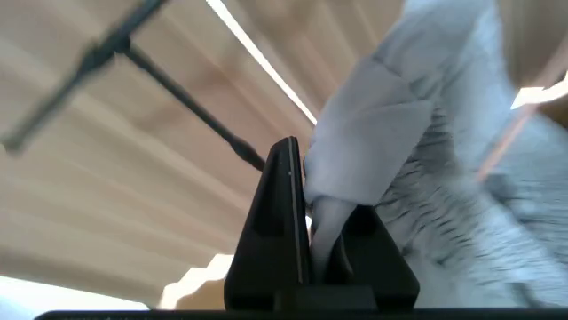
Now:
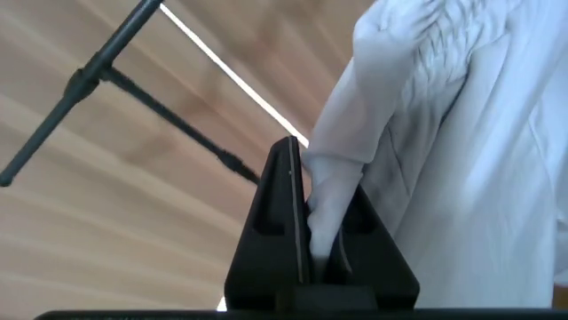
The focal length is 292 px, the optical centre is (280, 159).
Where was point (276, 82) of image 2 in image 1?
[300, 64]
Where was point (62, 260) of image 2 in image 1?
[69, 210]
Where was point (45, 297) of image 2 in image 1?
[52, 240]
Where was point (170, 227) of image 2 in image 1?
[175, 192]
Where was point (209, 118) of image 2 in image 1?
[226, 92]
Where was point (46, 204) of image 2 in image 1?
[55, 158]
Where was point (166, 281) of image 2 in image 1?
[166, 240]
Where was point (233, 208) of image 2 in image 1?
[239, 183]
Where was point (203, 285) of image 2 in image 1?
[201, 248]
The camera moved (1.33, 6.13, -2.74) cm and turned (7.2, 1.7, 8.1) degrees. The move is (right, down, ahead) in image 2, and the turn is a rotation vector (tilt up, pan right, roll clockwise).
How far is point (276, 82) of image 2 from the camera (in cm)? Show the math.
Match in image 1: (300, 64)
Lens distortion: small
Without the rotation = (300, 64) rotated by (-7.2, -1.7, -8.1) degrees = (280, 102)
Shift in y = 102 - 82 = 20 px
Pixels from centre = 102 - 159 = -57 px
Depth = (focal length * move down - pixels from centre * move ahead) / shift = (292 * 6.13 - (-57) * (-2.74)) / 20 = (1789.96 - 156.18) / 20 = 1633.78 / 20 = 81.7 cm
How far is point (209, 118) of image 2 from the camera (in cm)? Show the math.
Match in image 1: (226, 92)
Lens distortion: small
Without the rotation = (226, 92) rotated by (-7.2, -1.7, -8.1) degrees = (212, 138)
Shift in y = 138 - 118 = 20 px
Pixels from centre = 138 - 159 = -21 px
Depth = (focal length * move down - pixels from centre * move ahead) / shift = (292 * 6.13 - (-21) * (-2.74)) / 20 = (1789.96 - 57.54) / 20 = 1732.42 / 20 = 86.6 cm
